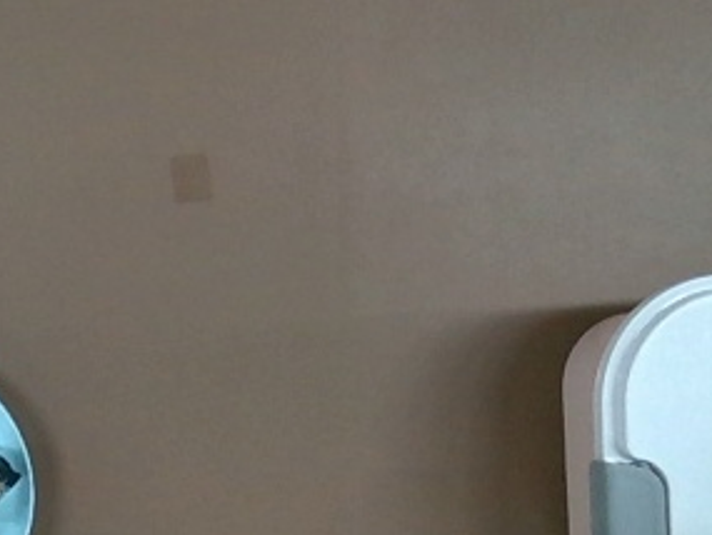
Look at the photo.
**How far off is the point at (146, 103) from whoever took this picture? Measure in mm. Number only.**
606

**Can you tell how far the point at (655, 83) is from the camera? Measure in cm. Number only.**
64.7

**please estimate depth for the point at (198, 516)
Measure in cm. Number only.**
60.3

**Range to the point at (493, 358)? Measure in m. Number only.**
0.629

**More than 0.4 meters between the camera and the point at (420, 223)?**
Yes.

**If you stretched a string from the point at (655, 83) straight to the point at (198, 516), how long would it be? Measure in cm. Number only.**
40.1

